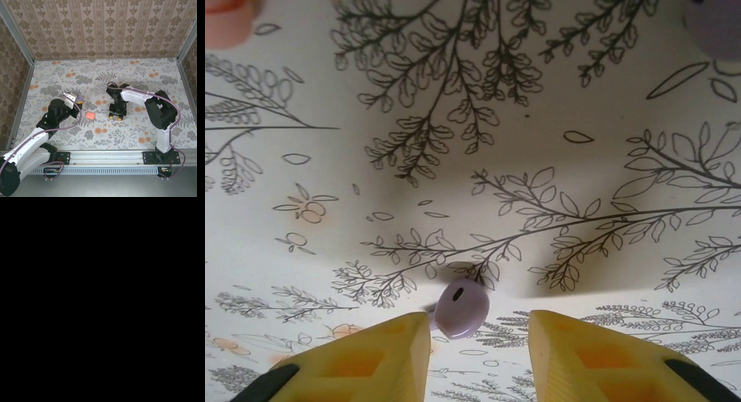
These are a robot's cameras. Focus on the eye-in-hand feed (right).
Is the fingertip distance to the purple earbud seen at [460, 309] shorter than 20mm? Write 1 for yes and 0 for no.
1
